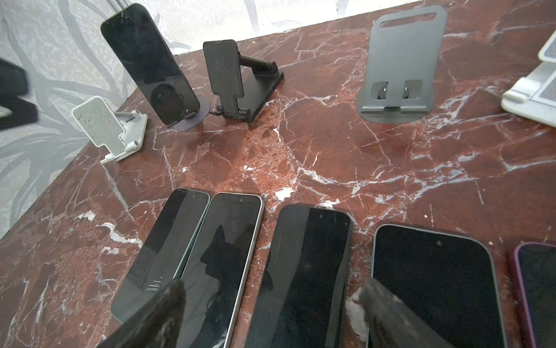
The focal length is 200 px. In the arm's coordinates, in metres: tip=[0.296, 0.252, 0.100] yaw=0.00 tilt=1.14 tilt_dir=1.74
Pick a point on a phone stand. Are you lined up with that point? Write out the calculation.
Phone stand: at (240, 108)
Spot straight below the gripper: (305, 304)
Error right in the picture ≈ -0.067 m
Error up in the picture ≈ 0.243 m
Picture right, in the arm's axes = (cos(yaw), sin(yaw)) = (cos(0.00), sin(0.00)) = (1.000, 0.000)
Picture up, in the arm's axes = (-sin(yaw), cos(yaw)) = (0.000, 1.000)
Move = error right · picture right + error up · picture up = -0.067 · (1.000, 0.000) + 0.243 · (0.000, 1.000) = (-0.067, 0.243) m
Goal = tip + move = (0.296, 0.252) + (-0.067, 0.243) = (0.229, 0.495) m
Length of the move = √((-0.067)² + 0.243²) = 0.252 m
Lined up (within 0.02 m)? 0.252 ≥ 0.02, so no
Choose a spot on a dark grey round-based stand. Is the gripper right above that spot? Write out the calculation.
Dark grey round-based stand: at (188, 123)
Spot straight below the gripper: (305, 304)
Error right in the picture ≈ -0.189 m
Error up in the picture ≈ 0.281 m
Picture right, in the arm's axes = (cos(yaw), sin(yaw)) = (cos(0.00), sin(0.00)) = (1.000, 0.000)
Picture up, in the arm's axes = (-sin(yaw), cos(yaw)) = (0.000, 1.000)
Move = error right · picture right + error up · picture up = -0.189 · (1.000, 0.000) + 0.281 · (0.000, 1.000) = (-0.189, 0.281) m
Goal = tip + move = (0.296, 0.252) + (-0.189, 0.281) = (0.107, 0.533) m
Length of the move = √((-0.189)² + 0.281²) = 0.339 m
Lined up (within 0.02 m)? 0.339 ≥ 0.02, so no
